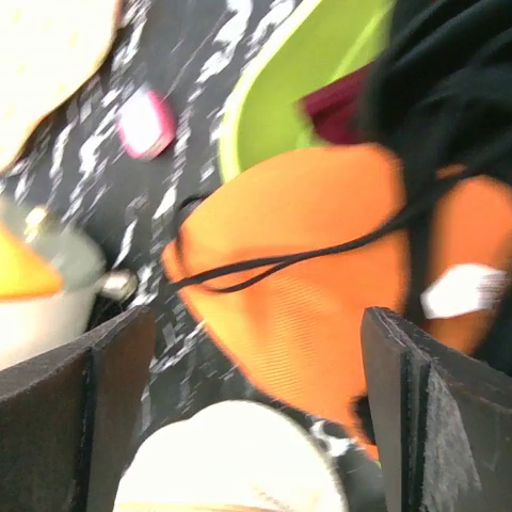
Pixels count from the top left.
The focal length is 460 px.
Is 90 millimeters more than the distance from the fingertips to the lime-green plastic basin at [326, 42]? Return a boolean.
False
